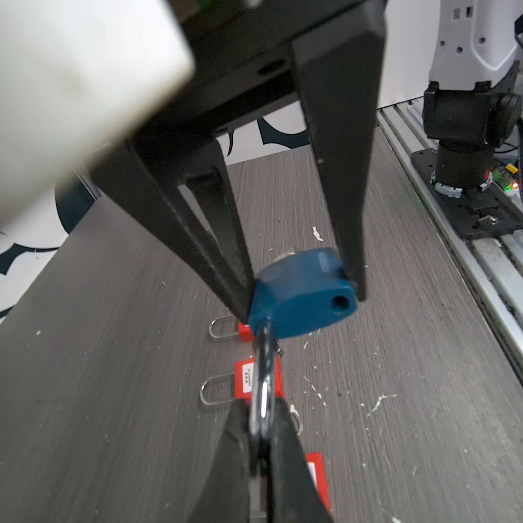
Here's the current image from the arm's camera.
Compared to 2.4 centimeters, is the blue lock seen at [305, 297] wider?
Yep
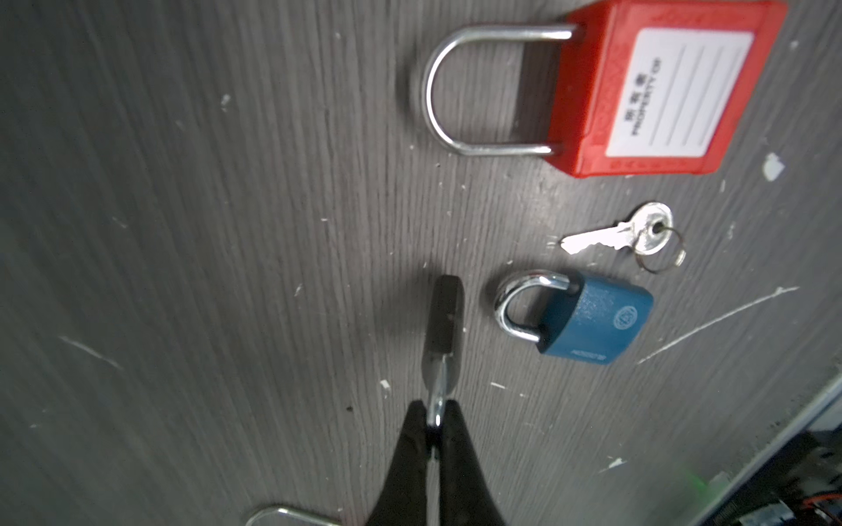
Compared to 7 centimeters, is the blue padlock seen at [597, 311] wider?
Nope
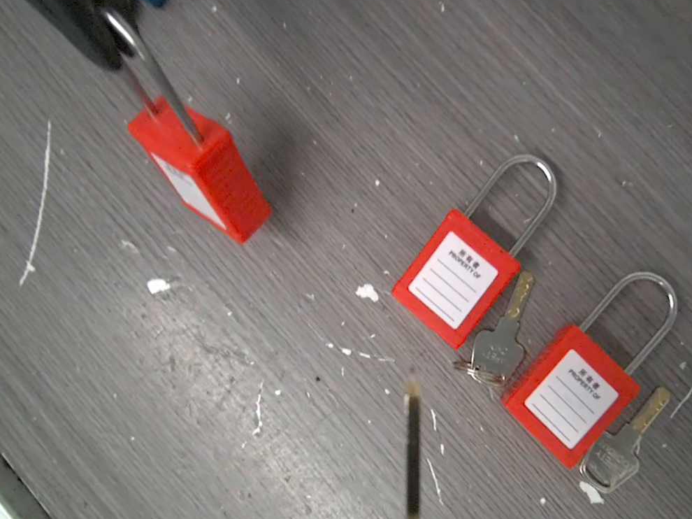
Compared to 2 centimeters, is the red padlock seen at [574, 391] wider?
Yep
